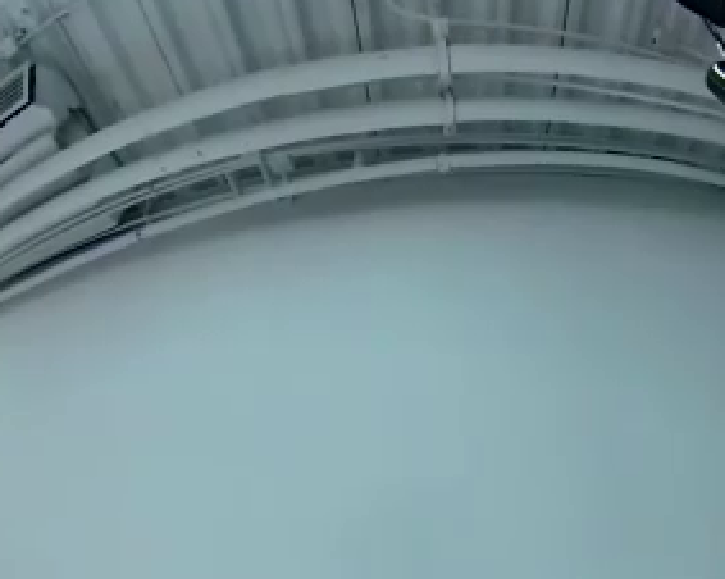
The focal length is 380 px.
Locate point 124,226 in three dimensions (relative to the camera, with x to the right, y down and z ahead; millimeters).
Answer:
(-981, -309, 1626)

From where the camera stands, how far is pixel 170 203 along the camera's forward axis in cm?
167.6

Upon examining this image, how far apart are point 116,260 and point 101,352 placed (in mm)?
500

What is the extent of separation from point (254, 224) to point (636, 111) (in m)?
1.346

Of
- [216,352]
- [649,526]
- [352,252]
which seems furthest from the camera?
[352,252]

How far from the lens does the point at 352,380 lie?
0.992m

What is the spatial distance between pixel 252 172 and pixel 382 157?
48.6 centimetres

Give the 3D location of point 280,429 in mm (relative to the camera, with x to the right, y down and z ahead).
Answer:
(-218, 338, 943)

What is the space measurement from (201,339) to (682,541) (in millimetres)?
1435

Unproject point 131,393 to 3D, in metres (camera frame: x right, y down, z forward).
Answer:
(-0.736, 0.274, 1.154)

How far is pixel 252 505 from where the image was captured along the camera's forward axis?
0.822 m

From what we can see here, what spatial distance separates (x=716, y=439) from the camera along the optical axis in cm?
65.3

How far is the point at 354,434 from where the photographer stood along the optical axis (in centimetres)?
88.6

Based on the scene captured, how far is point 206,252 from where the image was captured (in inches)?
59.47

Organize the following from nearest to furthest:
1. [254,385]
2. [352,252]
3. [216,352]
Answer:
[254,385]
[216,352]
[352,252]

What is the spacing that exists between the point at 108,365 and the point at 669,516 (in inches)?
67.73

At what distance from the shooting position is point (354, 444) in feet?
2.850

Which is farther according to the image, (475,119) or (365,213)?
(365,213)

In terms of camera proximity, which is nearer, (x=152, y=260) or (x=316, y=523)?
(x=316, y=523)

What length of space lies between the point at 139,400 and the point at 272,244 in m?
0.672

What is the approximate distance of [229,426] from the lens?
0.986 m

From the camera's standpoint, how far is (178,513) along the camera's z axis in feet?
2.798

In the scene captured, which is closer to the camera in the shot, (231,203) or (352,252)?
(352,252)
